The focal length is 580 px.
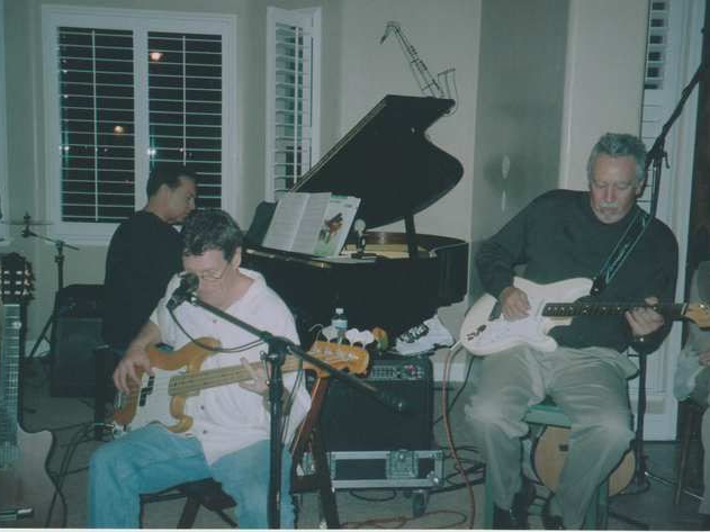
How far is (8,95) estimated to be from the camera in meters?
5.06

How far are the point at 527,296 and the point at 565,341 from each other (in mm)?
260

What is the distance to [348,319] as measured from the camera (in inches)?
117

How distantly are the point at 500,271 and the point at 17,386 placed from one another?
6.75 ft

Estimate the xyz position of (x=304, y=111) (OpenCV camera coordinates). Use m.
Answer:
(-0.44, -1.34, 5.09)

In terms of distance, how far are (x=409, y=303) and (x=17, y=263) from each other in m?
1.86

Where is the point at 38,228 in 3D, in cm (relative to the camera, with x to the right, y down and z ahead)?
(-290, -34, 532)

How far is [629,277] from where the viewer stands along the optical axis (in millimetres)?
2445

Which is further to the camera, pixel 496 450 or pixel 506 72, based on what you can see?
pixel 506 72

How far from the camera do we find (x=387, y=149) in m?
3.31

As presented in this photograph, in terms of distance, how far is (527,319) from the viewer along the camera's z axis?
2432 mm

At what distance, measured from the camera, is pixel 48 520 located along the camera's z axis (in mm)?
2266

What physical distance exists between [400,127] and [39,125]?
376cm

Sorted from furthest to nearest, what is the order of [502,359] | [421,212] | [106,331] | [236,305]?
[421,212]
[106,331]
[502,359]
[236,305]

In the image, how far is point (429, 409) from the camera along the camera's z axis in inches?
108

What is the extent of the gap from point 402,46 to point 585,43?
6.67 feet

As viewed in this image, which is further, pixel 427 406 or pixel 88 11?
pixel 88 11

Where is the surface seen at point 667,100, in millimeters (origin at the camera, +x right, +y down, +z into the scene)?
(1812, -958, 3413)

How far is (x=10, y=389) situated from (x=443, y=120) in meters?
3.66

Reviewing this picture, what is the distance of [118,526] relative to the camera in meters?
1.89

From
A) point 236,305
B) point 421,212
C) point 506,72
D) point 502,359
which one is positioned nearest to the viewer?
point 236,305

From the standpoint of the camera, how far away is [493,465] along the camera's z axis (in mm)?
2302

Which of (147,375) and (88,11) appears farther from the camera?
(88,11)
